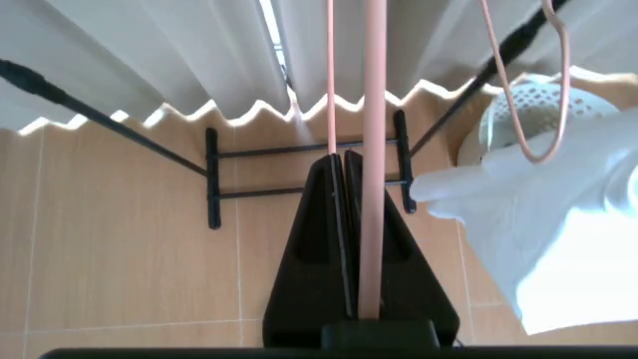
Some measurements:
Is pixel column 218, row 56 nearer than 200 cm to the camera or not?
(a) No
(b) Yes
b
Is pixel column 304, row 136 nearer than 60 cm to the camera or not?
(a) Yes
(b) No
b
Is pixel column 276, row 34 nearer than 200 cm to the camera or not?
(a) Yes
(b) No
a
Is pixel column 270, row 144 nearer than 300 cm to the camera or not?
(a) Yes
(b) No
a
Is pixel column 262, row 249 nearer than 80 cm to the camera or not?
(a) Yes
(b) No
b
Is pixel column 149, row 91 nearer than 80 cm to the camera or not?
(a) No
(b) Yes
a
